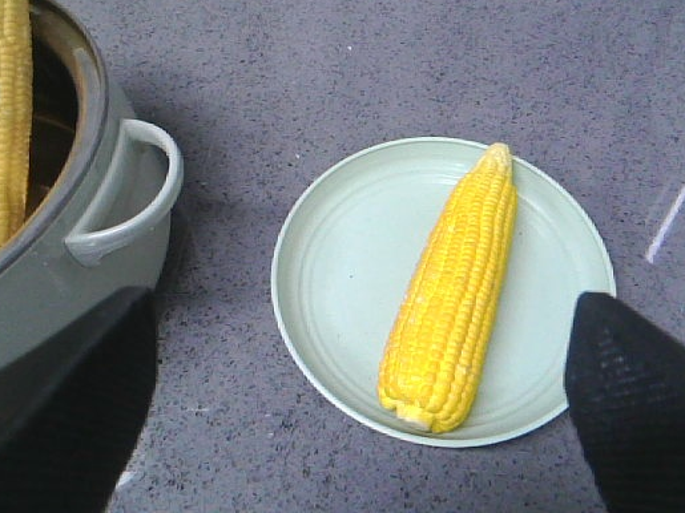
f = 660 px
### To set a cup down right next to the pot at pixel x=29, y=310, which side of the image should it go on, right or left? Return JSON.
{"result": "left"}

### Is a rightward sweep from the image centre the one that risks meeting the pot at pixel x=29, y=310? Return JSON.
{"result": "no"}

